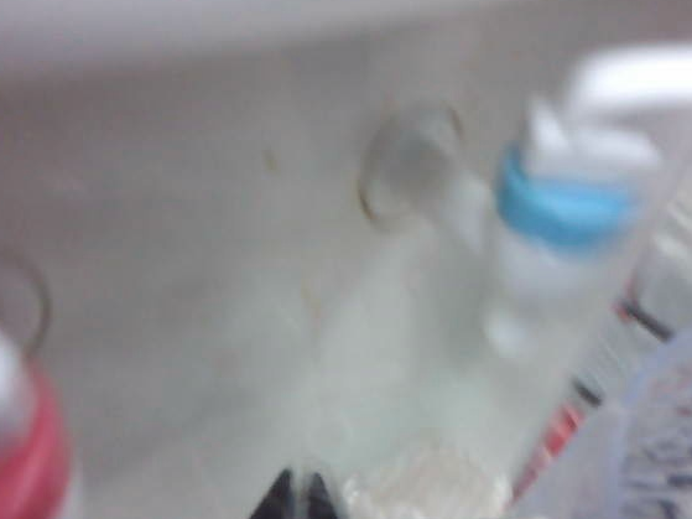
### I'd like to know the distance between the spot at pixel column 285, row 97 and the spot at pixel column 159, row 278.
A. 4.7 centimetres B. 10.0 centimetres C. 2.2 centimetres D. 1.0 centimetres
A

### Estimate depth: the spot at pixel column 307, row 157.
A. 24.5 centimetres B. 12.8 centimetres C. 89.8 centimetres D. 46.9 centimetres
B

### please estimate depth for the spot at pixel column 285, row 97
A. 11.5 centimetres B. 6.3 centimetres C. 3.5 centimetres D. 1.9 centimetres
A

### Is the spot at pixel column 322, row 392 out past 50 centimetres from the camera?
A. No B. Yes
A

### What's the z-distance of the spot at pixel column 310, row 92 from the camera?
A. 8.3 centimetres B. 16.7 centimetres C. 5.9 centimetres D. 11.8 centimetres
D

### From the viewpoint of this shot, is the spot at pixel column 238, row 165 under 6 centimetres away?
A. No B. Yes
A

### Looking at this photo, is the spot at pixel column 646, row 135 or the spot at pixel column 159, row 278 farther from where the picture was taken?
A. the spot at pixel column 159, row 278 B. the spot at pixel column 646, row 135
A

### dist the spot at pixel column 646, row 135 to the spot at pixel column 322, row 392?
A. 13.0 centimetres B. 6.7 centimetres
A

